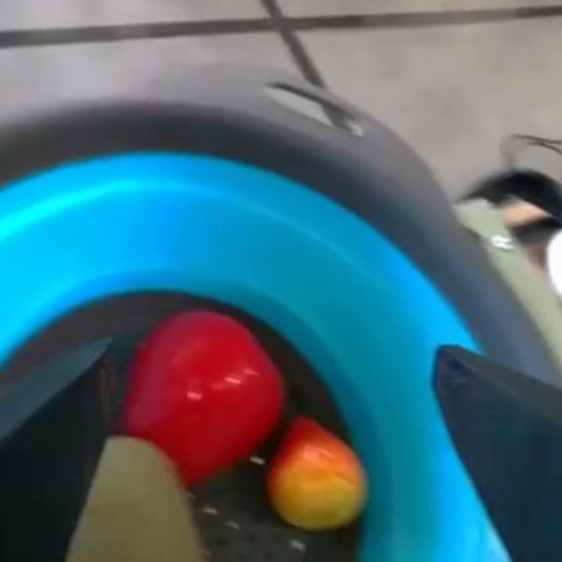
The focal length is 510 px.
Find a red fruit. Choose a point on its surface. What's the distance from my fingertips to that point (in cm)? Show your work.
Where the fingertips would meet: pixel (274, 373), depth ≈ 11.0 cm
Red fruit: pixel (205, 384), depth ≈ 16.7 cm
Forward = object depth - fingertip depth = 16.7 - 11.0 = 5.7 cm
Right of the fingertips ≈ -1.8 cm
Down from the fingertips ≈ 1.4 cm
Straight-line distance = √(forward² + right² + down²) = √(5.7² + (-1.8)² + 1.4²) = 6.1 cm
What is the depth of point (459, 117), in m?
2.078
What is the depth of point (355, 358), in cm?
18.2
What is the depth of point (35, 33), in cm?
160.9
